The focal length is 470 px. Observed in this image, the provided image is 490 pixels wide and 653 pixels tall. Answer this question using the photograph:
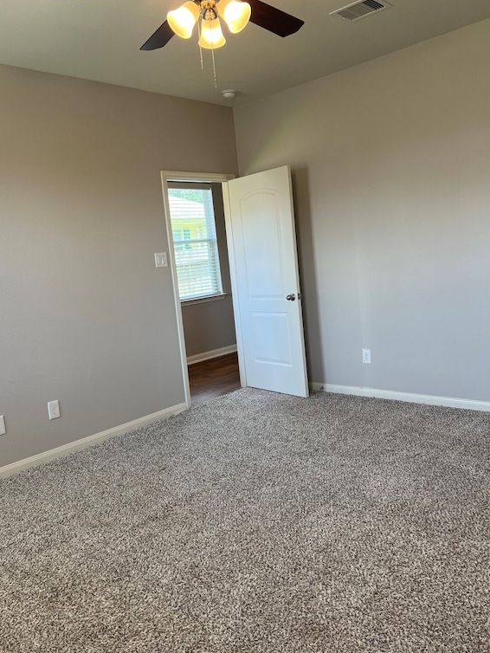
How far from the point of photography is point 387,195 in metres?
3.71

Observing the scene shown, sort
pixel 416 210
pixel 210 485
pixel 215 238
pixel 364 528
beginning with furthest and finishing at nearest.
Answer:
pixel 215 238 → pixel 416 210 → pixel 210 485 → pixel 364 528

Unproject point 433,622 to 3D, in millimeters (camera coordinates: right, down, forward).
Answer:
(664, 1042, 1718)

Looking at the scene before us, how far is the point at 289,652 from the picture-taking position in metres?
1.65

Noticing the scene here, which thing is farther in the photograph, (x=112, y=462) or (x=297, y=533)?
(x=112, y=462)

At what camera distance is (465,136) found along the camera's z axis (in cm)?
330

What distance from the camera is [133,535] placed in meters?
2.39

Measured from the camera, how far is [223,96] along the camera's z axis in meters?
4.12

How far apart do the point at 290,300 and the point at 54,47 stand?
2535 mm

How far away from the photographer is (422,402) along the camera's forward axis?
382 cm

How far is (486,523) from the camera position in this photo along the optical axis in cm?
224

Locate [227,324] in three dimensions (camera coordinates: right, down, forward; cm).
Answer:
(-25, -3, 648)

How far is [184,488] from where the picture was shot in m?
2.82

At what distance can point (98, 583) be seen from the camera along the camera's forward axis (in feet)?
6.77

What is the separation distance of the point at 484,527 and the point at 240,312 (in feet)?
9.50

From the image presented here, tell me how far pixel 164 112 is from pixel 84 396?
2434 millimetres

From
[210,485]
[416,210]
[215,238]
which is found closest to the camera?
[210,485]

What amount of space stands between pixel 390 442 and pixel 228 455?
108 centimetres

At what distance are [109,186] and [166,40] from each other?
169 centimetres

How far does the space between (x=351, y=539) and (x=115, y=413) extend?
2.16 metres

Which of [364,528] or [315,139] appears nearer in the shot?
[364,528]

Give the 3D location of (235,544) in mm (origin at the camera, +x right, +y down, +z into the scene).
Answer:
(-48, 1021, 2257)

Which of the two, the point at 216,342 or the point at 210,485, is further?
the point at 216,342
